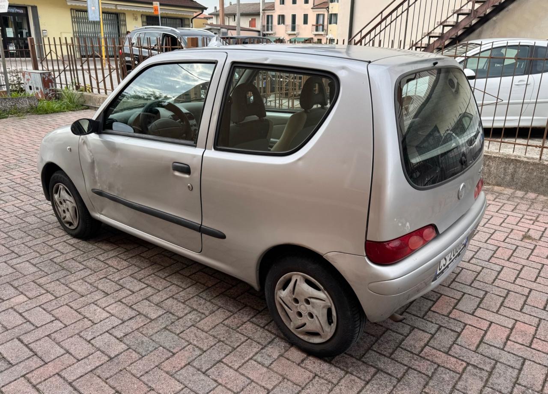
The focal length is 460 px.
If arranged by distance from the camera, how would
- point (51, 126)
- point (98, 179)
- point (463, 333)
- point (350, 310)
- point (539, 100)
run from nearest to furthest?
point (350, 310) < point (463, 333) < point (98, 179) < point (539, 100) < point (51, 126)

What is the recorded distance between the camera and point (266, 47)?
2.92m

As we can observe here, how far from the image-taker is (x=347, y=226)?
2.35m

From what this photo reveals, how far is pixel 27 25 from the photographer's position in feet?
98.6

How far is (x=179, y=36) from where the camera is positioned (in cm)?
1538

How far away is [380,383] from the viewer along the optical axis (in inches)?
101

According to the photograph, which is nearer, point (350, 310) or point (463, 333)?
point (350, 310)

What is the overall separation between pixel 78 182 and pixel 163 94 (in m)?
1.20

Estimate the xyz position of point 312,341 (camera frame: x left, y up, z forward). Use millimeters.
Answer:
(-227, -850, 2730)

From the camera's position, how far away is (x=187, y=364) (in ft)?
8.80

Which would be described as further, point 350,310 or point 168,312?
point 168,312

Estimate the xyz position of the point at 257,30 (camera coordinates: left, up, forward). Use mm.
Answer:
(2312, 23917, 66500)

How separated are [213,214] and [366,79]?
126cm

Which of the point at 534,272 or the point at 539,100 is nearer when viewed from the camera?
the point at 534,272

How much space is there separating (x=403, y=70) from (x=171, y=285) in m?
2.28

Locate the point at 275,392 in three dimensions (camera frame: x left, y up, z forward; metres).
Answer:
(-0.01, -1.05, 2.48)

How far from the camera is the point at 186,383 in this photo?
2.54 meters

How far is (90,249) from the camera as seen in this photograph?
13.5ft

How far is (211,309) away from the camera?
324 cm

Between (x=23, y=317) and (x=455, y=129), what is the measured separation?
3.04 m

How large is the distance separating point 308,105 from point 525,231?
3.08 meters

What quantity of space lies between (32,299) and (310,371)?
208 cm

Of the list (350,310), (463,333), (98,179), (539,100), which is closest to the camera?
(350,310)
